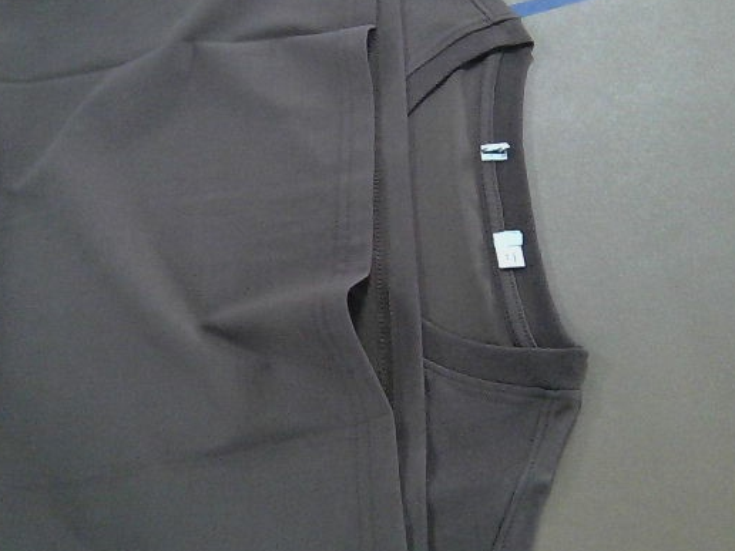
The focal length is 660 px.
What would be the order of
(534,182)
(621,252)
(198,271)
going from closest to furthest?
(621,252)
(534,182)
(198,271)

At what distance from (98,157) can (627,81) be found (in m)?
0.310

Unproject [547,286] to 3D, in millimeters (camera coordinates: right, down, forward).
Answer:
(84, 5, 311)

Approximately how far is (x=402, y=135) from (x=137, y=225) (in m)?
0.164

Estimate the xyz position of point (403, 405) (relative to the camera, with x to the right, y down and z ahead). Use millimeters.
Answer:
(17, 61, 310)

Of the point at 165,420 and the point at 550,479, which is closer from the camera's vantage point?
the point at 550,479

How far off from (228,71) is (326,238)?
0.451 feet

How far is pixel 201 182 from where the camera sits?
38.4cm

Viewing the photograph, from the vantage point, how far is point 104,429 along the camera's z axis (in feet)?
1.136

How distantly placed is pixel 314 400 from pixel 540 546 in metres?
0.119

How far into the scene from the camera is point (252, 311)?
0.345 metres

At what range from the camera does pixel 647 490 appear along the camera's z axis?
0.897ft

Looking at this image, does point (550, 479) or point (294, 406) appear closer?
point (550, 479)

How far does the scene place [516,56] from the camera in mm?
356

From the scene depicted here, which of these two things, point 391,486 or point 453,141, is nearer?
point 391,486

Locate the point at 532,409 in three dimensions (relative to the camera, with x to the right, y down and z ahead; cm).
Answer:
(7.3, 5.9, 29.5)

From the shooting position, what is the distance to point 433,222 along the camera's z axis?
1.105 ft

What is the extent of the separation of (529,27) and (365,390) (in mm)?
214

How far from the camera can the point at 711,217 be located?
0.992 ft

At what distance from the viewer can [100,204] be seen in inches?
15.60

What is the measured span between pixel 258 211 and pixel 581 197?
0.560 ft

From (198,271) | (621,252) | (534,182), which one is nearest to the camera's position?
(621,252)

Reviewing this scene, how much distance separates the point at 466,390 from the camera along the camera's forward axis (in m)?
0.305
